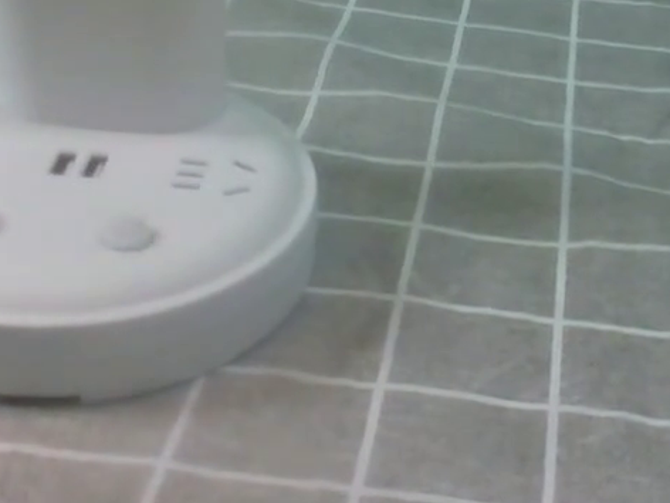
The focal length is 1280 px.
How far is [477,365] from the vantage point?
378 mm

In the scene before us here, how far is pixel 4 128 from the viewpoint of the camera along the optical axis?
1.338ft

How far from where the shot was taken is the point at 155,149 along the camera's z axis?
404mm

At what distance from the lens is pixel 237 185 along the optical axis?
0.390 m

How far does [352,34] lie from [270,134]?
144mm

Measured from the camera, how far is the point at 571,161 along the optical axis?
474 millimetres

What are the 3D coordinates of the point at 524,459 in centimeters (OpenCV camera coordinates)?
(5.1, 5.7, 34.8)

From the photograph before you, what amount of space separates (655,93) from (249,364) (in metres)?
0.236

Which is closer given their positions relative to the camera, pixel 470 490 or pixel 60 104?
pixel 470 490

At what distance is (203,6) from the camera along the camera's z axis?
0.392 metres

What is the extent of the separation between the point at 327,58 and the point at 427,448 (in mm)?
222

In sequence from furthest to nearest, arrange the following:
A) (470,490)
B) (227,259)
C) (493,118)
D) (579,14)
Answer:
(579,14) → (493,118) → (227,259) → (470,490)

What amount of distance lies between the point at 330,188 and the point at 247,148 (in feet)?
0.170

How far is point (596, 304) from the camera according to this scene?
40.3cm

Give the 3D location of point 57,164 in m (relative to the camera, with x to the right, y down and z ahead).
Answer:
(-0.080, -0.026, 0.395)

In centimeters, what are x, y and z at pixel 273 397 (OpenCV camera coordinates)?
(-1.7, 4.0, 36.4)

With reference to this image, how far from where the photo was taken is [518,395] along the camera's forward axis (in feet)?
1.207

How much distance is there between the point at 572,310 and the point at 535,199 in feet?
0.204

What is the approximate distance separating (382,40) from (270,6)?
0.054 meters

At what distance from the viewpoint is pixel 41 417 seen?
1.165ft

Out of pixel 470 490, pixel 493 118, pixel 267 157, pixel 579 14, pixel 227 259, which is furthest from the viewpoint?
pixel 579 14

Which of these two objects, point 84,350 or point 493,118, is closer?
point 84,350
